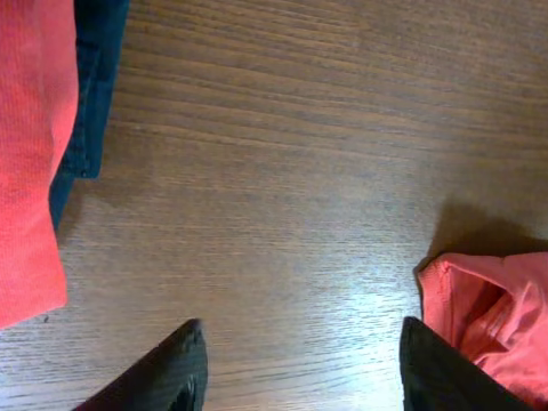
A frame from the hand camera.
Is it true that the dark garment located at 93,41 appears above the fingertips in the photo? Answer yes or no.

Yes.

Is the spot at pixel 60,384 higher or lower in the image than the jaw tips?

Lower.

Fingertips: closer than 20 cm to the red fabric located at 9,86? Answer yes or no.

Yes.

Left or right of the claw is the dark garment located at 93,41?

Left.

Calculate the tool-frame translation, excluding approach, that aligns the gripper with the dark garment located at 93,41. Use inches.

Left by 3.0 in, then up by 2.7 in.

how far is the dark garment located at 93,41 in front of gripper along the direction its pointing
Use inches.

~2.9 in.

